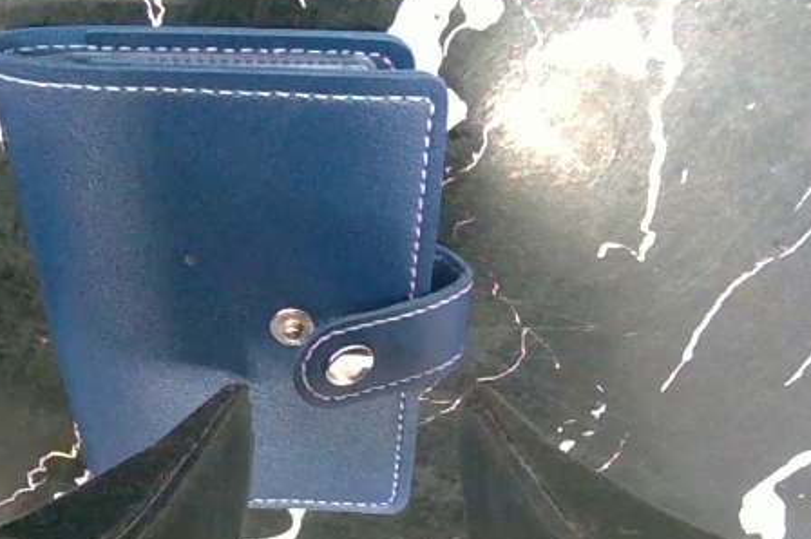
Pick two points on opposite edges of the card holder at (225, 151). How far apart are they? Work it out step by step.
True size ~ 8.3 cm
Edges: (38, 270), (469, 270)
Size in the image = 469 - 38 = 431 px
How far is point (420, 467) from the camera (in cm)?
20.2
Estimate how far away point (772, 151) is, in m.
0.15
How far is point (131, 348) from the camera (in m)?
0.16
